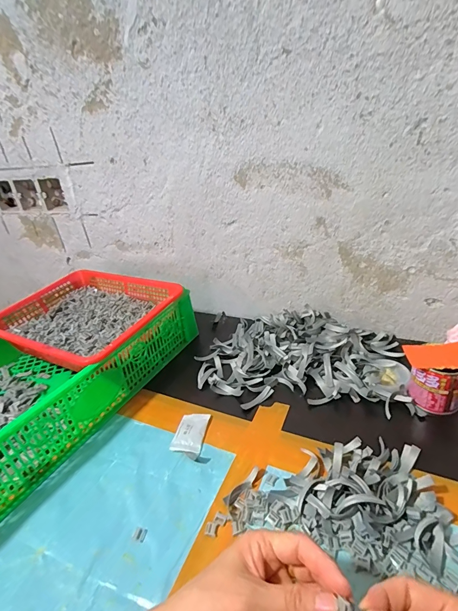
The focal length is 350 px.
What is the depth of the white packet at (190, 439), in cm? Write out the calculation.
Edge pixels: (209, 414), (192, 459)
True span ~ 6.6 cm
Apparent span = sqrt((209 - 192)**2 + (459 - 414)**2) = 48 px
Depth = focal length * true span / apparent span = 350 * 6.6 / 48 = 48.1 cm
